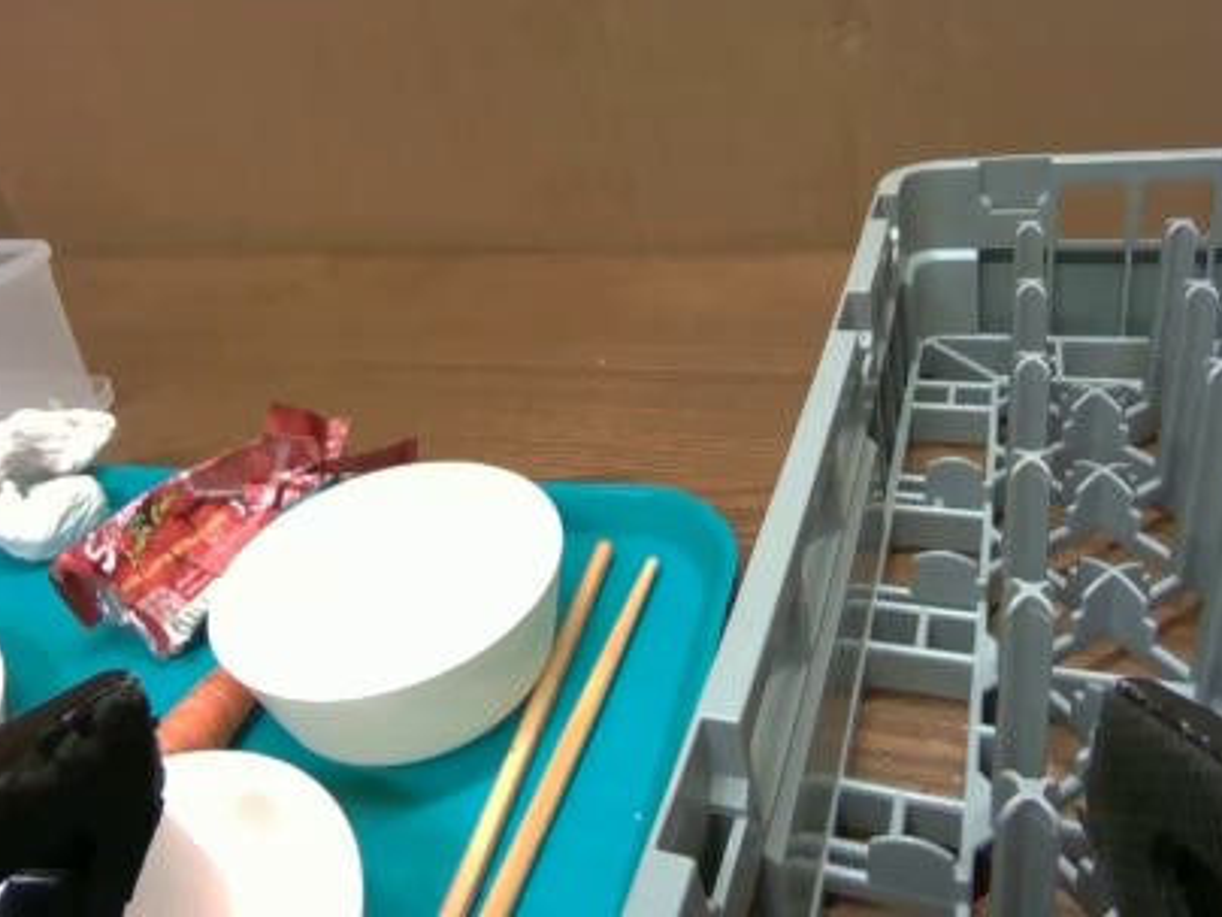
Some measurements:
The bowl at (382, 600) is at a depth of 333 millimeters.
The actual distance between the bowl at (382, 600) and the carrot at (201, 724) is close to 69 millimeters.
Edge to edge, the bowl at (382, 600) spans 112 millimeters.
